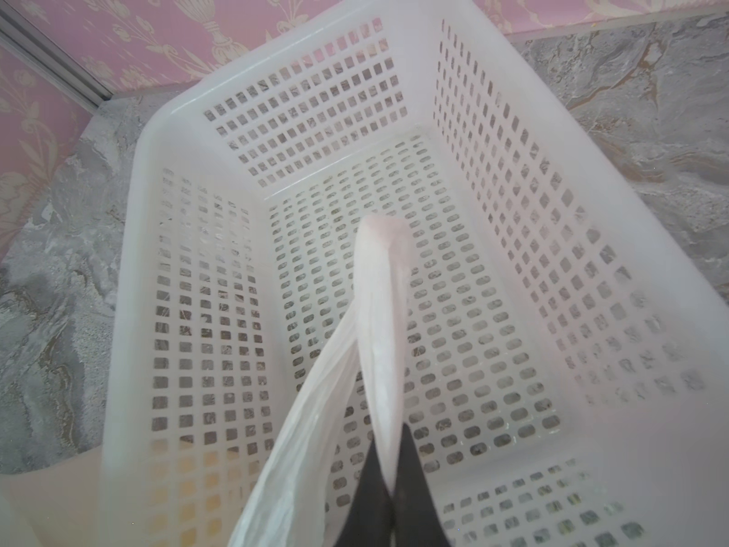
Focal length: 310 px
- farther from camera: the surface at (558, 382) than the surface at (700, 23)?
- No.
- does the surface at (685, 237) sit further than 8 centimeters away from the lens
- Yes.
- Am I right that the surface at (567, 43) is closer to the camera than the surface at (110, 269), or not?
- Yes.
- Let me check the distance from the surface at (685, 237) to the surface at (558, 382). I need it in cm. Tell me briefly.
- About 13.1 centimeters apart.
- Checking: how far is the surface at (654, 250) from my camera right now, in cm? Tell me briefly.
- Somewhere near 10.7 centimeters.
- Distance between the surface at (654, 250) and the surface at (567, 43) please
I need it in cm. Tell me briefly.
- About 27.9 centimeters apart.
